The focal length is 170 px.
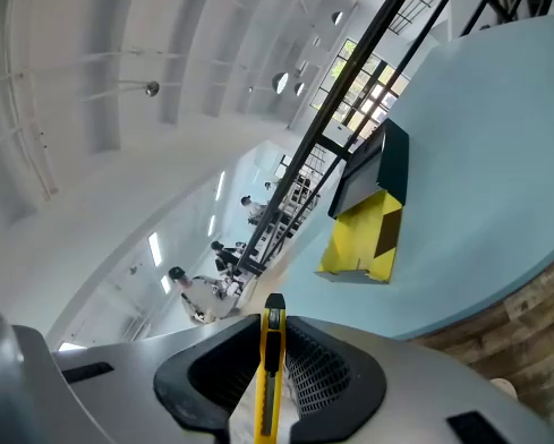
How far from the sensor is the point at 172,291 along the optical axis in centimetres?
478.1

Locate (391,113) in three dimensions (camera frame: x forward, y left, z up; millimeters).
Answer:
(578, -474, 454)

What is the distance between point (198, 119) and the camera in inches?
139.04

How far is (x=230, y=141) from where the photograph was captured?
3.776 m

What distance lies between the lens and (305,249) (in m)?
0.800

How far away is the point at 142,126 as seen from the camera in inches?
92.55

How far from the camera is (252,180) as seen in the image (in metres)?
5.682

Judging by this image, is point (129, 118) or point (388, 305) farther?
point (129, 118)

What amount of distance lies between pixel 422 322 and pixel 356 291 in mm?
163

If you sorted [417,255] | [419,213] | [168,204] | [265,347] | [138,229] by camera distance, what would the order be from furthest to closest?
[168,204], [138,229], [419,213], [417,255], [265,347]

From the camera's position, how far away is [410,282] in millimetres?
212

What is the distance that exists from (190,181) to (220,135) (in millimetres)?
1928

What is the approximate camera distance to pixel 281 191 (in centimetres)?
122.8

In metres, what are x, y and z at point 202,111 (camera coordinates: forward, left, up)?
(3.473, 1.731, 2.609)

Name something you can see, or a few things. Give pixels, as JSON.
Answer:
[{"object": "thin yellow cutter", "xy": [270, 392]}, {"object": "table", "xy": [497, 168]}]

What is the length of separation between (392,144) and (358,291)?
348 mm

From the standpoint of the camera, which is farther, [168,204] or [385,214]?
[168,204]

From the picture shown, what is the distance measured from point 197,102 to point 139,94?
4.720ft
